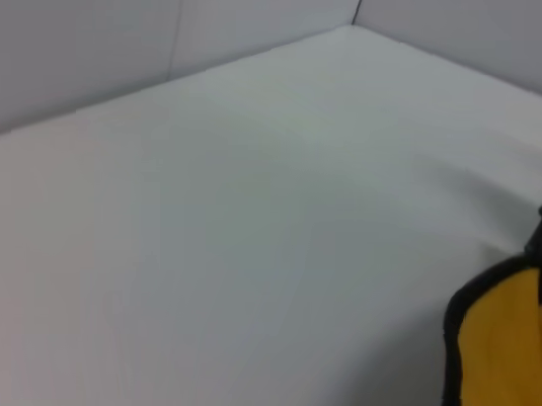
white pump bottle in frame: NO
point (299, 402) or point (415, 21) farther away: point (415, 21)
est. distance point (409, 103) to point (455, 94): 8.4 cm
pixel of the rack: not visible
